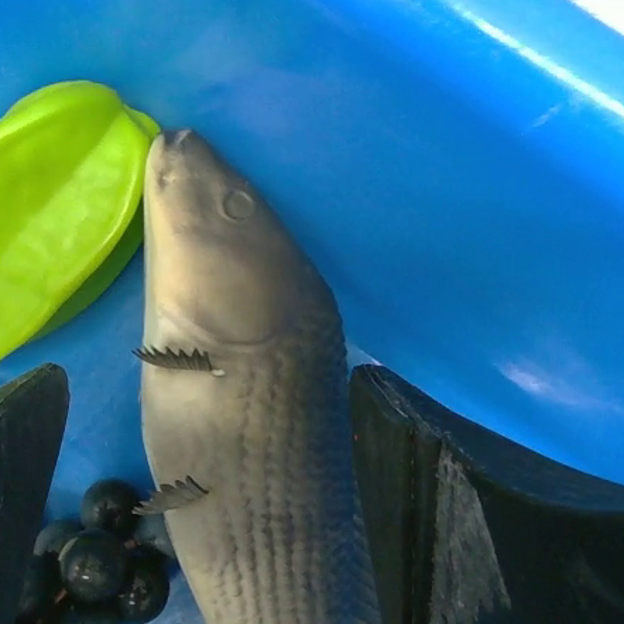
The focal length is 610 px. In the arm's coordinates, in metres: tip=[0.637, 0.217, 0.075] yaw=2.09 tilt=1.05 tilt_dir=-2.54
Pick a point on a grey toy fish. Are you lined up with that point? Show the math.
Grey toy fish: pixel (247, 370)
Where the gripper would land, going straight down: (207, 376)
Offset right in the image ~ 0.010 m
Offset up in the image ~ 0.001 m
Image right, in the arm's axes = (cos(yaw), sin(yaw)) = (cos(2.09), sin(2.09)) = (-0.496, 0.868)
Image up, in the arm's axes = (-sin(yaw), cos(yaw)) = (-0.868, -0.496)
Move = offset right * image right + offset up * image up = 0.010 * (-0.496, 0.868) + 0.001 * (-0.868, -0.496) = (-0.006, 0.008) m
Target = tip + move = (0.637, 0.217) + (-0.006, 0.008) = (0.631, 0.225) m
Distance to move = sqrt((-0.006)**2 + 0.008**2) = 0.010 m
Lined up (within 0.02 m)? 0.010 < 0.02, so yes
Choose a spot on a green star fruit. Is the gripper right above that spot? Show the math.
Green star fruit: pixel (14, 222)
Where the gripper would land, going straight down: (207, 376)
Offset right in the image ~ -0.051 m
Offset up in the image ~ 0.041 m
Image right, in the arm's axes = (cos(yaw), sin(yaw)) = (cos(2.09), sin(2.09)) = (-0.496, 0.868)
Image up, in the arm's axes = (-sin(yaw), cos(yaw)) = (-0.868, -0.496)
Move = offset right * image right + offset up * image up = -0.051 * (-0.496, 0.868) + 0.041 * (-0.868, -0.496) = (-0.010, -0.065) m
Target = tip + move = (0.637, 0.217) + (-0.010, -0.065) = (0.627, 0.152) m
Distance to move = sqrt((-0.010)**2 + (-0.065)**2) = 0.066 m
Lined up (within 0.02 m)? 0.066 >= 0.02, so no
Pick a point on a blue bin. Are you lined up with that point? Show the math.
Blue bin: pixel (558, 215)
Where the gripper would land, going straight down: (207, 376)
Offset right in the image ~ 0.062 m
Offset up in the image ~ 0.020 m
Image right, in the arm's axes = (cos(yaw), sin(yaw)) = (cos(2.09), sin(2.09)) = (-0.496, 0.868)
Image up, in the arm's axes = (-sin(yaw), cos(yaw)) = (-0.868, -0.496)
Move = offset right * image right + offset up * image up = 0.062 * (-0.496, 0.868) + 0.020 * (-0.868, -0.496) = (-0.048, 0.044) m
Target = tip + move = (0.637, 0.217) + (-0.048, 0.044) = (0.589, 0.261) m
Distance to move = sqrt((-0.048)**2 + 0.044**2) = 0.065 m
Lined up (within 0.02 m)? 0.065 >= 0.02, so no
